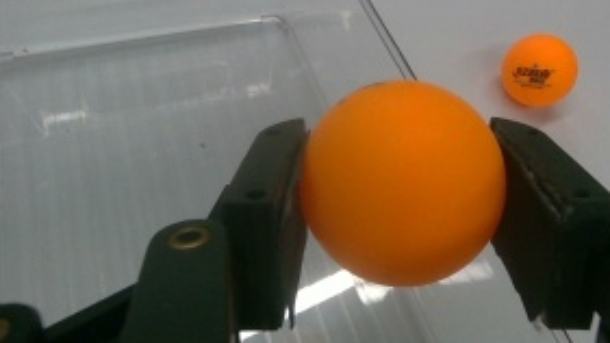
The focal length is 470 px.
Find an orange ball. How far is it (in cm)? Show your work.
Position in the image: (539, 64)
Endpoints: (502, 69), (576, 69)
Size in the image = 576 - 502 = 74 px
Real size ≈ 3.8 cm
Depth = focal length × real size / size in the image = 470 × 3.8 / 74 = 24.1 cm
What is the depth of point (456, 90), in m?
0.271
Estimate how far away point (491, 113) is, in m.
0.265
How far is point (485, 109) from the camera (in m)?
0.266
